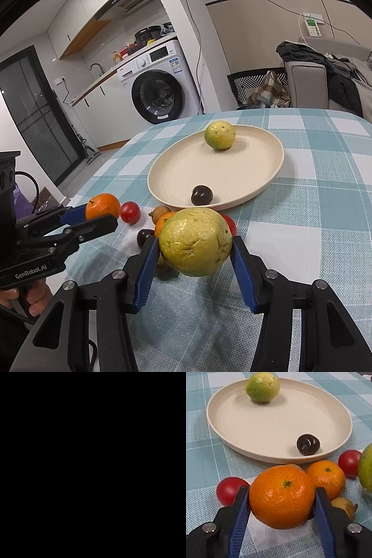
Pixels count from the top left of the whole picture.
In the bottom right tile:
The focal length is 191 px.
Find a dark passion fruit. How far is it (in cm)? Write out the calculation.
Pixel: (307, 444)
Edges: (300, 452), (315, 437)
Size in the image = sqrt((315 - 300)^2 + (452 - 437)^2) = 21 px
Actual size: about 2.5 cm
Distance from the camera = focal length * actual size / size in the image = 191 * 2.5 / 21 = 22.7 cm
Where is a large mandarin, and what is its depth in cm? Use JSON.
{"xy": [281, 497], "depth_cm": 10.0}
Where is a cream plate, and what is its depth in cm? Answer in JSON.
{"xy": [237, 430], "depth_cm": 23.8}
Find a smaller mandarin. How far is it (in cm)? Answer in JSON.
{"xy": [325, 476], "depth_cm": 16.3}
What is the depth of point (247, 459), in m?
0.212
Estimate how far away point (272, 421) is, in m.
0.263
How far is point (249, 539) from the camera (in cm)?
14.1
